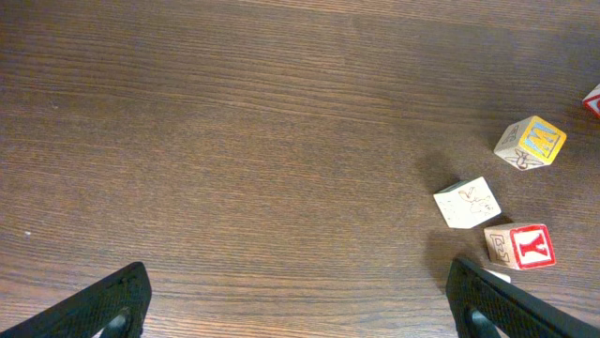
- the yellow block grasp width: 3.1 cm
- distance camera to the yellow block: 23.9 cm
